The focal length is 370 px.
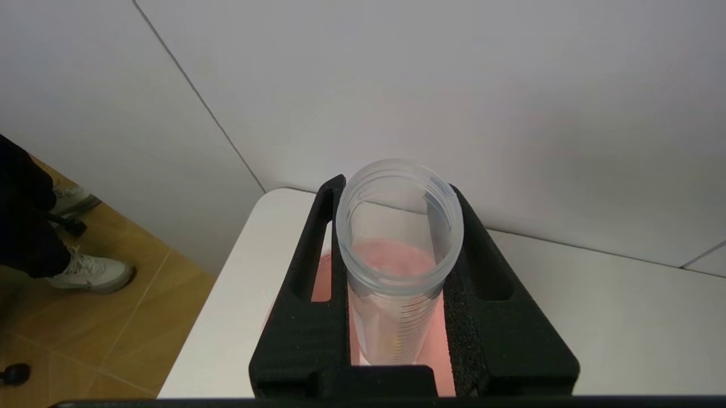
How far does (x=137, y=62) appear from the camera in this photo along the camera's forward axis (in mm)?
282

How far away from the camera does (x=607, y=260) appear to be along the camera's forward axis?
1.017ft

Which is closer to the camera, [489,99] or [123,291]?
[489,99]

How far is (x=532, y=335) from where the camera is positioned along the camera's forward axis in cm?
7.0

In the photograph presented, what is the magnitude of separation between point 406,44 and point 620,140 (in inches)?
5.29

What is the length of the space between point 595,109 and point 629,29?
0.05m

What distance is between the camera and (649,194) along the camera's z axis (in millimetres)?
237

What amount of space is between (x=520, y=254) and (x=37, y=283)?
166.6 centimetres

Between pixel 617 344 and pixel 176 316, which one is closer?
pixel 617 344

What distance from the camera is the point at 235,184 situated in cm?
43.7

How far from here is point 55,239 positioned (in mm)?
1122

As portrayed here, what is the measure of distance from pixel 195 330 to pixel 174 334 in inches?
36.62

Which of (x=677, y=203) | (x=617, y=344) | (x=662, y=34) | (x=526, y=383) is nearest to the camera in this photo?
(x=526, y=383)

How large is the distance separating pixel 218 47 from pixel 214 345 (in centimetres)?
25.3

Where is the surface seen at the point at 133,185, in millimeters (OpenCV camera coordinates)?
(-341, -25, 548)

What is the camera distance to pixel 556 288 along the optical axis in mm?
306

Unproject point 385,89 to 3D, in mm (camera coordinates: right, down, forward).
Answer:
(17, -71, 231)

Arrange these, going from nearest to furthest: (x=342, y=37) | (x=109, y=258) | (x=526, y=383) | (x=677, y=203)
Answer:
1. (x=526, y=383)
2. (x=342, y=37)
3. (x=677, y=203)
4. (x=109, y=258)

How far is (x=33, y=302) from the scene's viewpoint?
4.189 ft

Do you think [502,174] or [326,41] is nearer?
[326,41]

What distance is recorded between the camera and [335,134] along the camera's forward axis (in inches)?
11.37

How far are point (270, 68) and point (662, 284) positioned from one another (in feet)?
1.14

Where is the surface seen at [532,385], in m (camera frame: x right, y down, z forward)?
(0.030, 0.032, 0.064)
